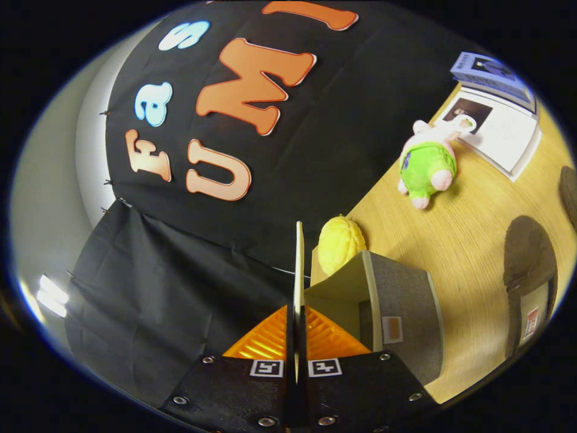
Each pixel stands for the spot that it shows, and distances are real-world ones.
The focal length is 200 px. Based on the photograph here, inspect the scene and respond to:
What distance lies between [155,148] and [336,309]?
980 mm

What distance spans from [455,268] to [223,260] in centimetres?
104.7

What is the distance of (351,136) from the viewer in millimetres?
579

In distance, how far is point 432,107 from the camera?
41.7 cm

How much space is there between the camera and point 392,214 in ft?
1.596

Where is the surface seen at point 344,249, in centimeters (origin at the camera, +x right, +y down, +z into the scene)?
(14.4, 9.6, 48.4)

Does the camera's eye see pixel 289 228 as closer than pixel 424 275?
No

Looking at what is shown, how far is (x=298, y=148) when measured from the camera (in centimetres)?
64.8

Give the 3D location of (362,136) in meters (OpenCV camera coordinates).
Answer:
(0.242, -0.308, 0.570)

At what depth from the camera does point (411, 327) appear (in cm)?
17.8

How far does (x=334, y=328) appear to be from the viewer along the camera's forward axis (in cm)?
10.2

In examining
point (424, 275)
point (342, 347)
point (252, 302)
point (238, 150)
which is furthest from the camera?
point (252, 302)

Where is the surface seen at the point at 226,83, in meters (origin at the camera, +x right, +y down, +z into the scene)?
(-0.210, -0.505, 0.483)

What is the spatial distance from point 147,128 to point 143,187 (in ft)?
1.304

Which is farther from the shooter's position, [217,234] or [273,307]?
[217,234]

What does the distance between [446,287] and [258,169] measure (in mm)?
722

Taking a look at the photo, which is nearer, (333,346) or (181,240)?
(333,346)

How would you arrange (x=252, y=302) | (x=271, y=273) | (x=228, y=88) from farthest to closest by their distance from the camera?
(x=271, y=273), (x=252, y=302), (x=228, y=88)

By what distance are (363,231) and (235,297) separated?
778 millimetres

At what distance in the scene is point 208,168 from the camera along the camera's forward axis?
759 millimetres

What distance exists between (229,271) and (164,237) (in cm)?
45.9

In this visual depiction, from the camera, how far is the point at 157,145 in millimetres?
690

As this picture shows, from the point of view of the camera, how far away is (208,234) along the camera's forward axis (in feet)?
3.591
